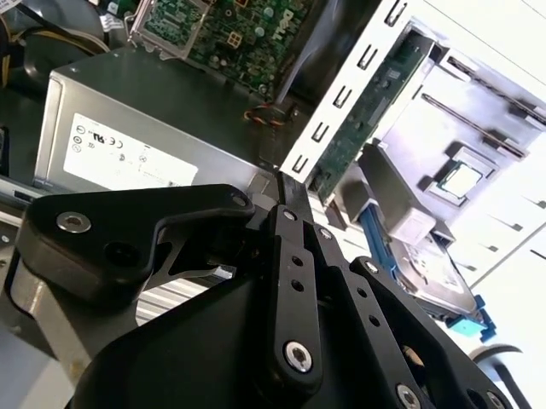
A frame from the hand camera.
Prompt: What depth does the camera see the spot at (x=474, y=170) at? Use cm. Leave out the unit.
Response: 36.7

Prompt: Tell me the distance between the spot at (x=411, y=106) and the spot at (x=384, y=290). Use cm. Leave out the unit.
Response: 28.9

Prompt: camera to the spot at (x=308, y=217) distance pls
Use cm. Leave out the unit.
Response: 12.9

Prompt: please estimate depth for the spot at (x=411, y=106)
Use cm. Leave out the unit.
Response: 34.3

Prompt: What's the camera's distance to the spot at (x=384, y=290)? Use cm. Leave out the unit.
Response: 10.6

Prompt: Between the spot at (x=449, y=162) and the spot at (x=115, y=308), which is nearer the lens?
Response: spot at (x=115, y=308)

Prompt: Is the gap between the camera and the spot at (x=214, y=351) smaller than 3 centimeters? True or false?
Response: False

